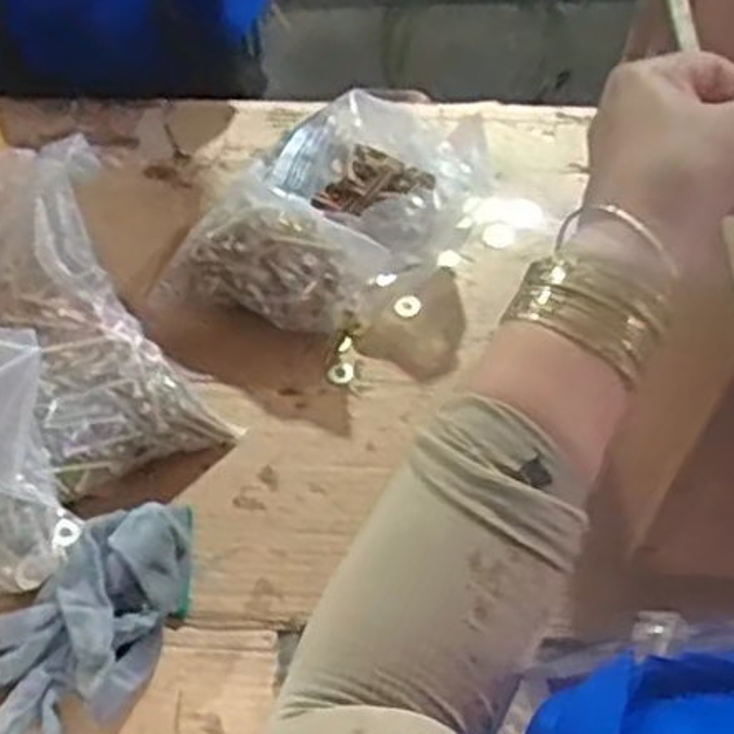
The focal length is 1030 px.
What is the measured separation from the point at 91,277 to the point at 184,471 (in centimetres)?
15.0

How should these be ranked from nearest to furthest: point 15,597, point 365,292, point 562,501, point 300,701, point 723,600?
point 300,701 → point 562,501 → point 15,597 → point 723,600 → point 365,292

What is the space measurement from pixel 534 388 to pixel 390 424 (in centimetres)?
38.8

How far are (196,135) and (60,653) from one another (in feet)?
1.67

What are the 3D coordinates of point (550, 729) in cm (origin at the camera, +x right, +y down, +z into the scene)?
(5.1, 10.1, 28.6)

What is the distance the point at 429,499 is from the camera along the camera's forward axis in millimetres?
347

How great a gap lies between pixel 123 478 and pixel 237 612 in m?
0.13

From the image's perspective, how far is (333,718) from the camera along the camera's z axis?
310 mm

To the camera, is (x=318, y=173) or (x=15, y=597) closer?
(x=15, y=597)

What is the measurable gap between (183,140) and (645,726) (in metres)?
0.76

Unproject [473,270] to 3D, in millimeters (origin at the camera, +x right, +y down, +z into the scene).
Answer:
(85, -77, 843)

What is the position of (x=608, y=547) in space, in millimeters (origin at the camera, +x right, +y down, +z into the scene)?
(157, 118, 676)

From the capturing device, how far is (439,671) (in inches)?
12.73

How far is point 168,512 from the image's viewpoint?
0.66 m

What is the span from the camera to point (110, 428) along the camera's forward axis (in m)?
0.67

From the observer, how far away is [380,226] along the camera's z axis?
85.9 centimetres

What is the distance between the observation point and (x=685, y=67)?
1.447 ft

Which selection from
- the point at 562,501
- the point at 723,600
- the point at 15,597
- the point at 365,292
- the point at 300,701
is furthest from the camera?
the point at 365,292

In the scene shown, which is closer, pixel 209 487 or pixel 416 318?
pixel 209 487

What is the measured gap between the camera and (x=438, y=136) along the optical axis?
0.90 meters

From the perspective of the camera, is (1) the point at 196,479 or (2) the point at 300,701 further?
(1) the point at 196,479

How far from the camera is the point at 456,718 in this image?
0.32m

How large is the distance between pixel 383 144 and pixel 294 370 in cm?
22.5
